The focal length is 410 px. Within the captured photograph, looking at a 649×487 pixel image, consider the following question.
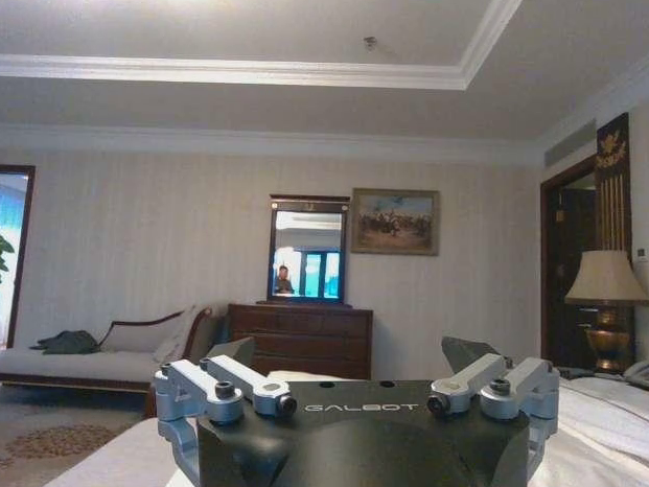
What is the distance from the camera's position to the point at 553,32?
226.3 cm

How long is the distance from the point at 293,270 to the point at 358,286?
60.8 cm

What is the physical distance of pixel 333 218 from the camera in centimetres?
373.9

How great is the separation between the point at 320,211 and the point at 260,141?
88.1cm

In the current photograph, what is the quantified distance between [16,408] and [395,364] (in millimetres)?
2968

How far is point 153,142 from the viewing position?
3907mm

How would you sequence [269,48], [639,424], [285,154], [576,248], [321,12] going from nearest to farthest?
1. [639,424]
2. [321,12]
3. [269,48]
4. [576,248]
5. [285,154]

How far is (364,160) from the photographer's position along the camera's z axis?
3836mm

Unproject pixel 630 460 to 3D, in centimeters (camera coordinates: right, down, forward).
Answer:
(76.6, 54.3, 101.0)

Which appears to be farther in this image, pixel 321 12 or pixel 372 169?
pixel 372 169

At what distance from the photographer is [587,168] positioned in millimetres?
3032

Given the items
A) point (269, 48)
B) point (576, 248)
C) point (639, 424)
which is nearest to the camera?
point (639, 424)

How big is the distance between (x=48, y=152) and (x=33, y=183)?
1.072 ft

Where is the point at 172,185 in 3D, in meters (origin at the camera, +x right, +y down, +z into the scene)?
(-1.411, -0.540, 3.847)

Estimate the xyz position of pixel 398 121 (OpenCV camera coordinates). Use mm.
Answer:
(627, -1028, 3490)

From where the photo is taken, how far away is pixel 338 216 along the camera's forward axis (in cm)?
374.2

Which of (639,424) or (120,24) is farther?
(120,24)

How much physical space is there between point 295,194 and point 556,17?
90.30 inches

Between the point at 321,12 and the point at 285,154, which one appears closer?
the point at 321,12

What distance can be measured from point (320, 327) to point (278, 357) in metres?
0.398

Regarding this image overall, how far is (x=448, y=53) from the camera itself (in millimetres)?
2699

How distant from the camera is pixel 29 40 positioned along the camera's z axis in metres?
2.756

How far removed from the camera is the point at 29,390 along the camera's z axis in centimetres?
350.2
